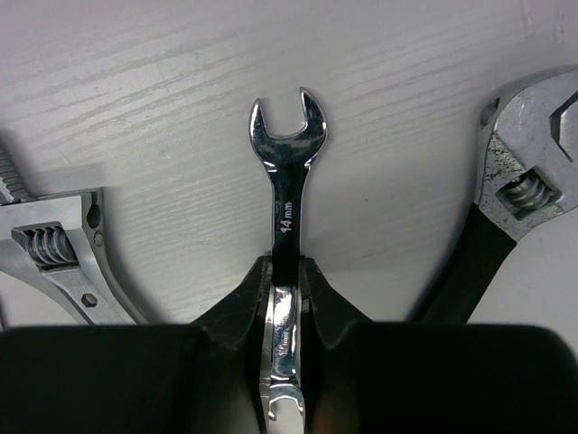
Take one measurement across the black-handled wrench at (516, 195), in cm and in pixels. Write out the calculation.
Physical size ≈ 9.0 cm
Opposite edges: (479, 301), (561, 68)
Size in the image = √((561 − 479)² + (301 − 68)²) = 247 px
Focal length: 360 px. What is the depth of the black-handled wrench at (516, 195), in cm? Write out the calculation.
Distance from the camera = focal length × physical size / size in the image = 360 × 9.0 / 247 = 13.1 cm
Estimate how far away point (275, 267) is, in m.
0.14
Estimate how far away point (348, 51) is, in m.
0.12
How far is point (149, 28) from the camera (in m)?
0.12
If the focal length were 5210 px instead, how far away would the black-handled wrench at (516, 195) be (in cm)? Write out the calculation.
Distance from the camera = focal length × physical size / size in the image = 5210 × 9.0 / 247 = 189.8 cm
